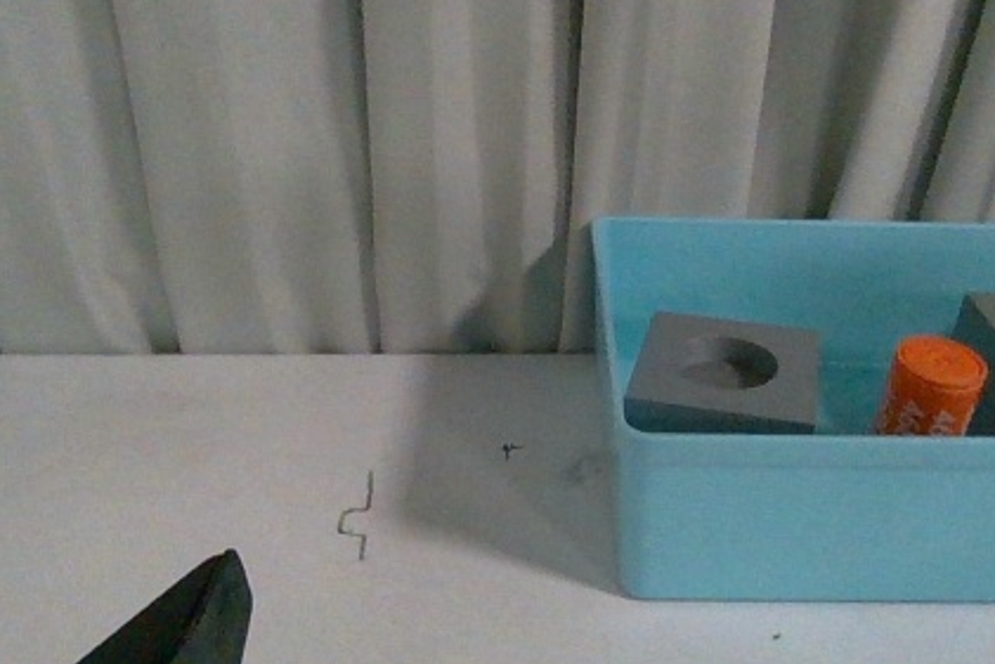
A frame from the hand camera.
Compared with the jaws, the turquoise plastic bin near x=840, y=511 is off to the right.
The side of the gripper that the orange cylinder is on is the right.
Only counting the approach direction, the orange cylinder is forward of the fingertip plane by 307 mm.
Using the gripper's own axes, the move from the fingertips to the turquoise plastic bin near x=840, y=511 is 130 mm to the right, 195 mm down and 251 mm forward.
